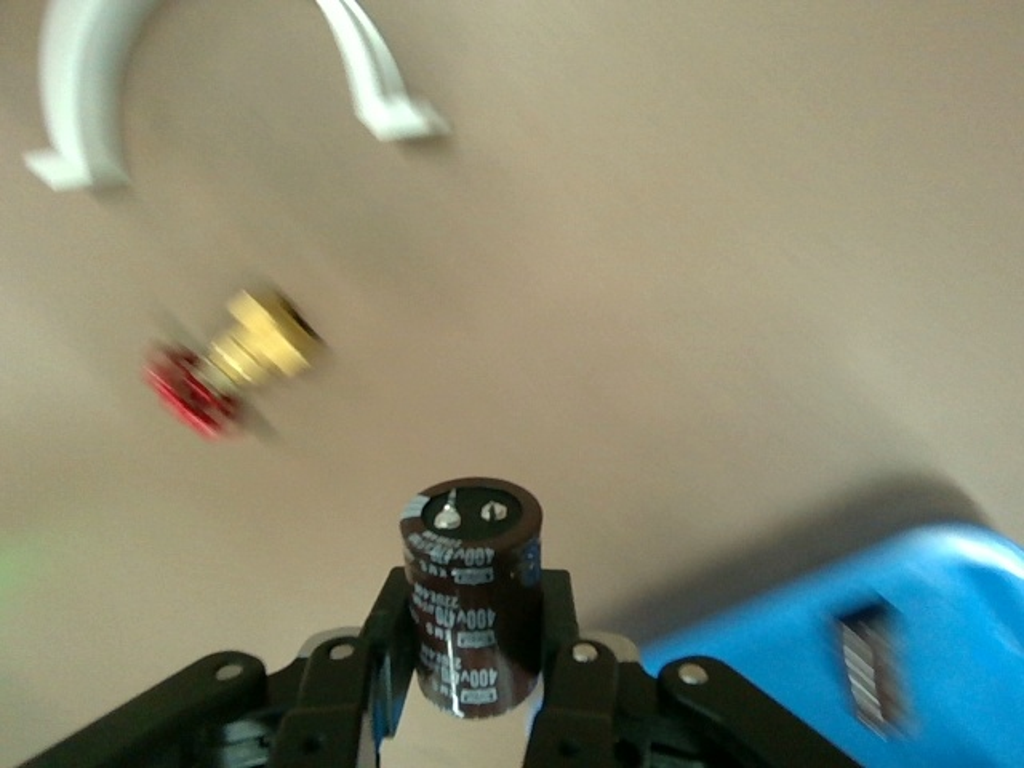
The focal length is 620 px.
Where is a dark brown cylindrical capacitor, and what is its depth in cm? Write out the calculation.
Position in the image: (469, 596)
Opposite edges: (471, 479), (471, 717)
Span in pixels = 717 - 479 = 238 px
Actual span ≈ 5.3 cm
Distance = focal length · actual span / span in pixels = 620 · 5.3 / 238 = 13.8 cm
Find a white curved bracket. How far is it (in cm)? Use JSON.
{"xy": [88, 95], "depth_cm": 29.0}
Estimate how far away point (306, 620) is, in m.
0.388
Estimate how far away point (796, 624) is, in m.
0.321
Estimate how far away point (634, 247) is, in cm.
27.7
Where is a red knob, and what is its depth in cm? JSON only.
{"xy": [196, 394], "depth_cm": 31.1}
